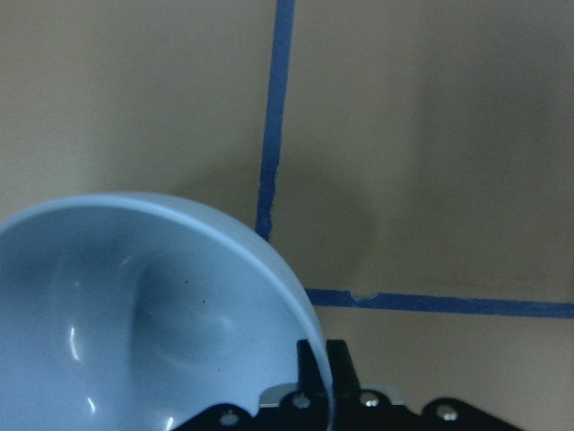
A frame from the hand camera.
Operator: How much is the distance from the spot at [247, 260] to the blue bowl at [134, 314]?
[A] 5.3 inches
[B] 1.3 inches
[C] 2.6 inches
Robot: C
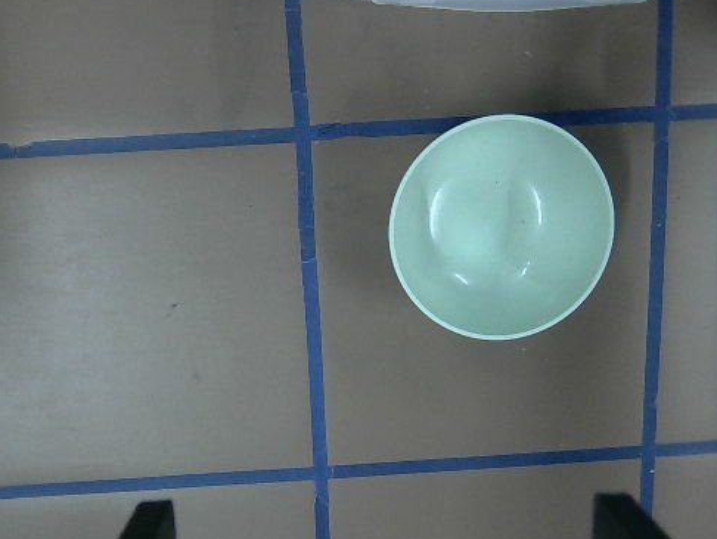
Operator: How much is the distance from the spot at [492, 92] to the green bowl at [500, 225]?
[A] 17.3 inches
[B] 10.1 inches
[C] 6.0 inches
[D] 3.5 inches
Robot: D
